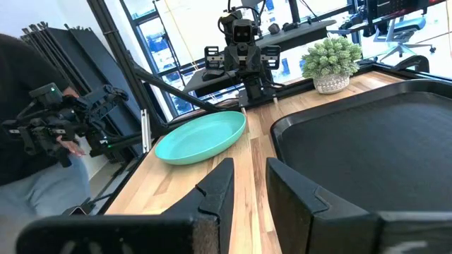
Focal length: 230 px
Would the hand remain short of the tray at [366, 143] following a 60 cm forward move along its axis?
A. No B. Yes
A
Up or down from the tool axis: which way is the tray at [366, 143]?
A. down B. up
A
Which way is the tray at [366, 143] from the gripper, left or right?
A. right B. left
A
